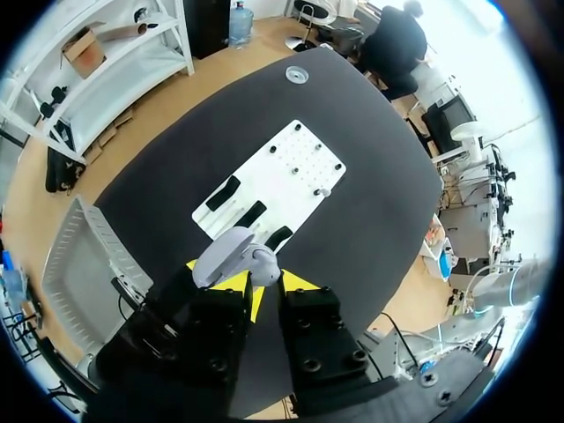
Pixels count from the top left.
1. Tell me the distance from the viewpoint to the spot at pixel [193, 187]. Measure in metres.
It's about 0.329 m away.
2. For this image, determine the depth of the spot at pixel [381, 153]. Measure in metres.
Roughly 0.424 m from the viewpoint.
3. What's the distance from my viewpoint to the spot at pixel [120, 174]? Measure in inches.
Somewhere near 11.9 in.
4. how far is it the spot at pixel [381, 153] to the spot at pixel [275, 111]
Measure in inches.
roughly 11.7 in
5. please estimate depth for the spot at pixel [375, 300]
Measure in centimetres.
About 36.7 cm.
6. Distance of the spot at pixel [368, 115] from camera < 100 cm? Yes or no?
yes
